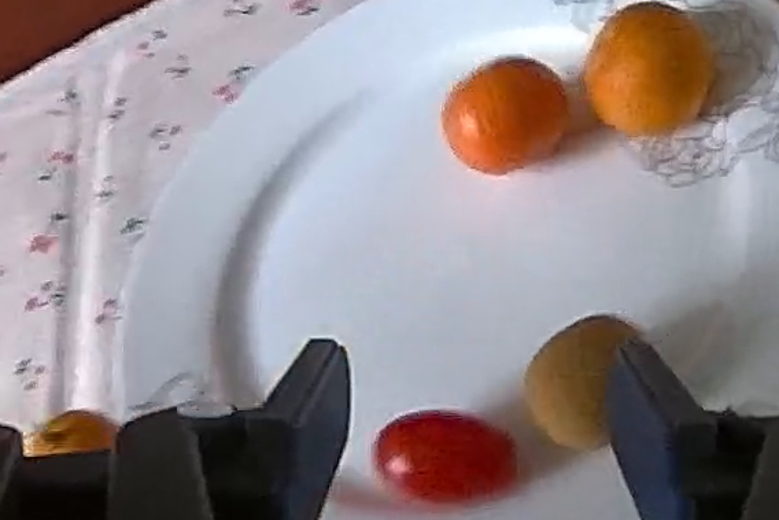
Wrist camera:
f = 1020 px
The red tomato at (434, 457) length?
3 centimeters end to end.

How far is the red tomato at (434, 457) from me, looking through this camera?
21 centimeters.

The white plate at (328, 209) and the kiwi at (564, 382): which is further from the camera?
That's the white plate.

